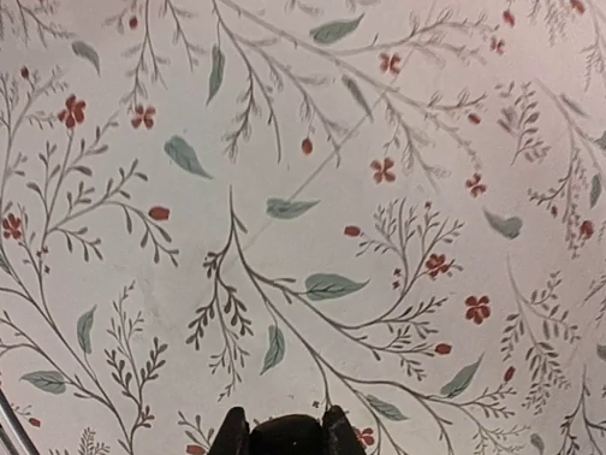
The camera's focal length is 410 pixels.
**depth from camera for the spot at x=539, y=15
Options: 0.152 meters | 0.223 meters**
0.223 meters

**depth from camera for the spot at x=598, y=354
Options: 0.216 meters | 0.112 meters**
0.216 meters

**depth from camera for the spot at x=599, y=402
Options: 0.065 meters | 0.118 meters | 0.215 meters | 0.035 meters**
0.215 meters

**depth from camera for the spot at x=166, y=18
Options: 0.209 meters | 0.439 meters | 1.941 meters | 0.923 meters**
0.209 meters

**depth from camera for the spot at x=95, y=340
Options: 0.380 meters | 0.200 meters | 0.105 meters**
0.200 meters

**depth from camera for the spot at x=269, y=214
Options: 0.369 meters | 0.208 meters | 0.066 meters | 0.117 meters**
0.208 meters

